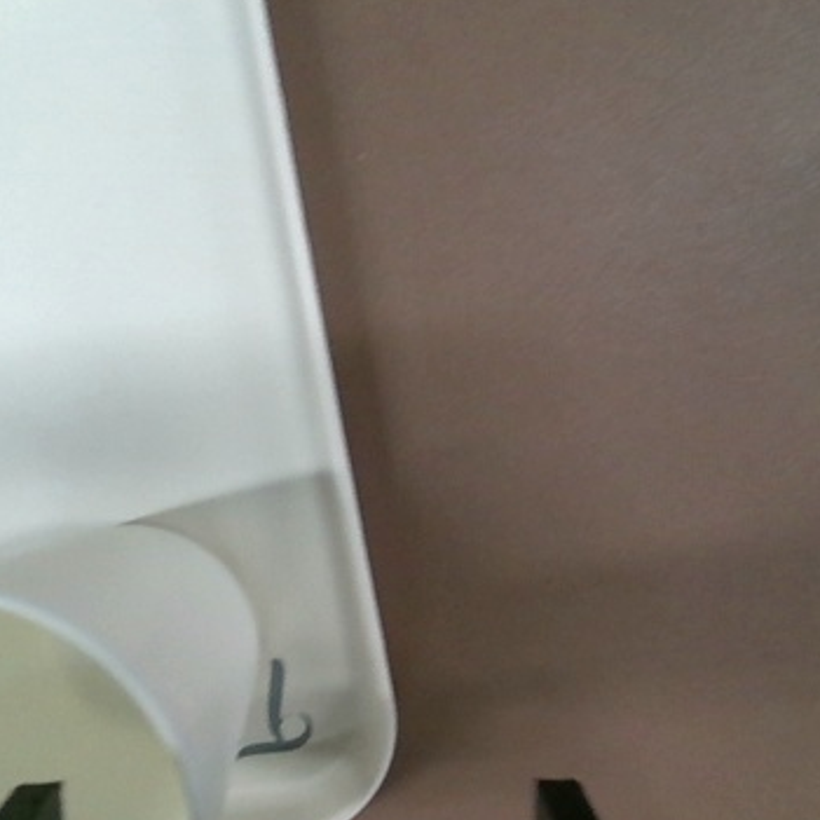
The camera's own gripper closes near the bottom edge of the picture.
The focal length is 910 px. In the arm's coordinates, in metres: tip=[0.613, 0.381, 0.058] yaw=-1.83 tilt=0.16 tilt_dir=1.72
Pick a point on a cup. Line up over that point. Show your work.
Cup: at (146, 680)
Spot straight below the gripper: (343, 684)
Gap right in the picture ≈ -0.019 m
Gap up in the picture ≈ 0.032 m
Picture right, in the arm's axes = (cos(yaw), sin(yaw)) = (cos(-1.83), sin(-1.83)) = (-0.256, -0.967)
Picture up, in the arm's axes = (-sin(yaw), cos(yaw)) = (0.967, -0.256)
Move = gap right · picture right + gap up · picture up = -0.019 · (-0.256, -0.967) + 0.032 · (0.967, -0.256) = (0.036, 0.010) m
Goal = tip + move = (0.613, 0.381) + (0.036, 0.010) = (0.649, 0.391) m
Length of the move = √(0.036² + 0.010²) = 0.037 m
Already lined up (within 0.02 m)? 0.037 ≥ 0.02, so no
